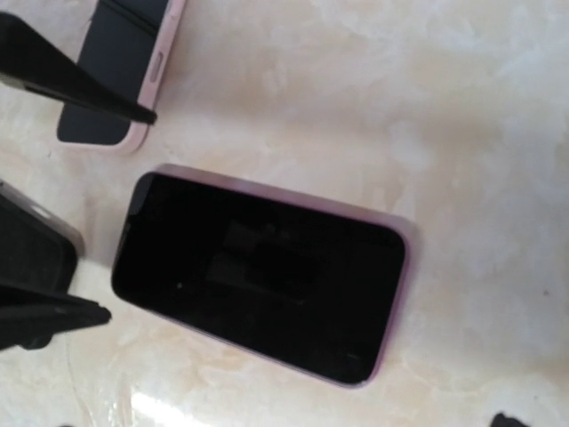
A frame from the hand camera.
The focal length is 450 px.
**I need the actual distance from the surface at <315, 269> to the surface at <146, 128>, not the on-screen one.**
13.2 cm

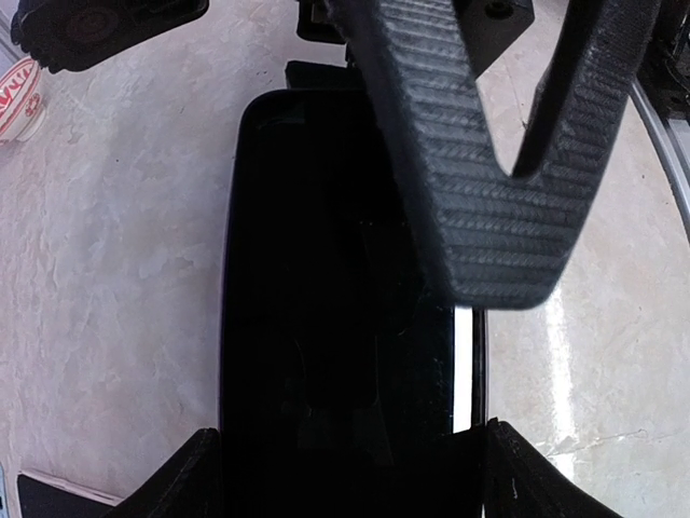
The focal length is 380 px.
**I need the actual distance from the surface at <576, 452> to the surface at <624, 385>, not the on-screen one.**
4.2 cm

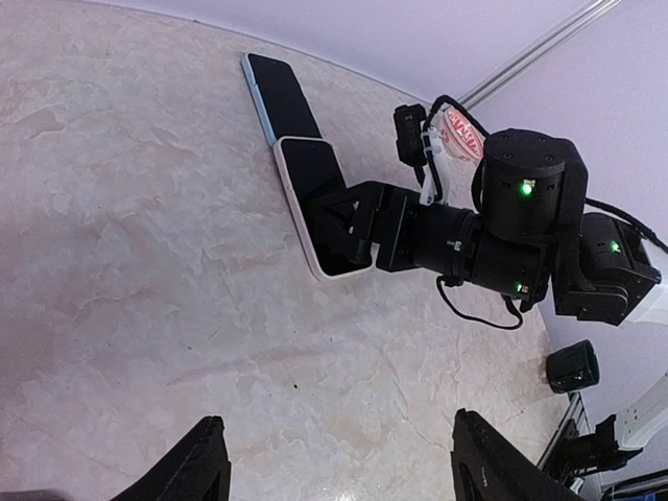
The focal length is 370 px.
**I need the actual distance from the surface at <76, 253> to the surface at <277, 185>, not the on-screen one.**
19.9 cm

